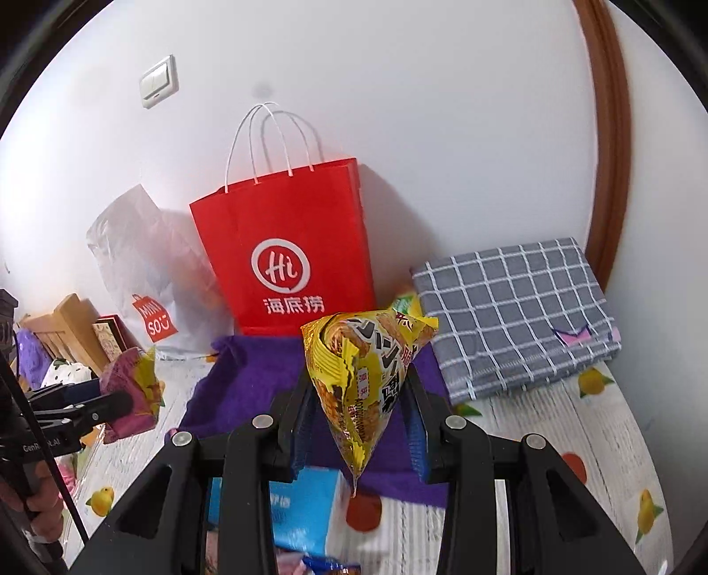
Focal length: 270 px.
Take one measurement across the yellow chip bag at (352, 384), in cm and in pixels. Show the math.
True size ≈ 3.5 cm
Edge pixels: (305, 361), (393, 404)
Size in the image = √((393 - 305)² + (404 - 361)²) = 98 px
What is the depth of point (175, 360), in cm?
44.9
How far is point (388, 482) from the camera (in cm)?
22.0
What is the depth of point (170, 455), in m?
0.052
